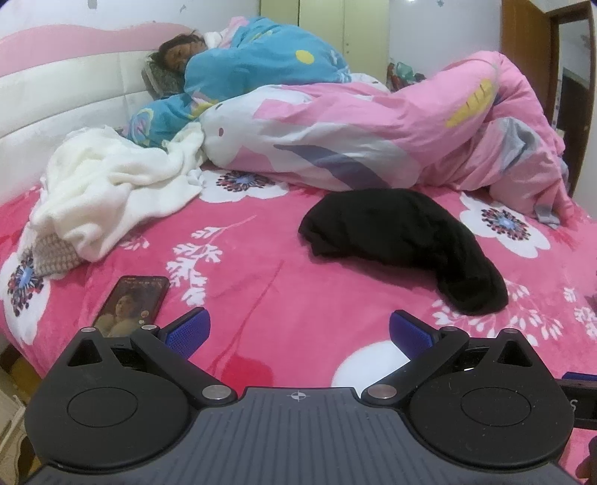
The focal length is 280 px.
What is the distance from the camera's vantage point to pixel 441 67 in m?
1.841

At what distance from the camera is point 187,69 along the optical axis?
0.602m

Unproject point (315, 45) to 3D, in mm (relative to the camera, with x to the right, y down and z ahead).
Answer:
(46, -610, 691)

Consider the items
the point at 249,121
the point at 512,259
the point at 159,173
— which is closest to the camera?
the point at 512,259

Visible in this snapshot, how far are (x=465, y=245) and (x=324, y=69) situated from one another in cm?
65.0

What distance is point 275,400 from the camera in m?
0.061

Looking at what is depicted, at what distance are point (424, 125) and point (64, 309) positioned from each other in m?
0.635

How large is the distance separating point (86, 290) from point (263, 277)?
234 mm

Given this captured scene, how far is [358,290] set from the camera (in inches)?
12.64

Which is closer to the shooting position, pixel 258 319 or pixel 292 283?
pixel 258 319

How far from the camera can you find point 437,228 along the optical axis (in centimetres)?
30.7

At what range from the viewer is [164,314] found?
10.57 inches

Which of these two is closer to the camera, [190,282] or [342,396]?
[342,396]

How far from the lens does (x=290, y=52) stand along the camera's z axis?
62.7 centimetres

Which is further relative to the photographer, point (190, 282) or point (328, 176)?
point (328, 176)

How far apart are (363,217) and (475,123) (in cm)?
42.8

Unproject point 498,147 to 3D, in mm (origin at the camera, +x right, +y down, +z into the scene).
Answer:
(471, -234, 512)

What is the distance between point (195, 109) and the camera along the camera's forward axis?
0.631m

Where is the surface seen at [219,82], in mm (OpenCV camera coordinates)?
(-201, -411, 595)

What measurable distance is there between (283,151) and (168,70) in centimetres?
77.4

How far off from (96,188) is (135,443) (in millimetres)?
374

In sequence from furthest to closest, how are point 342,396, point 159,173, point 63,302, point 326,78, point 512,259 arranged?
point 326,78 → point 159,173 → point 512,259 → point 63,302 → point 342,396

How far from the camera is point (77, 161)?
1.336 ft
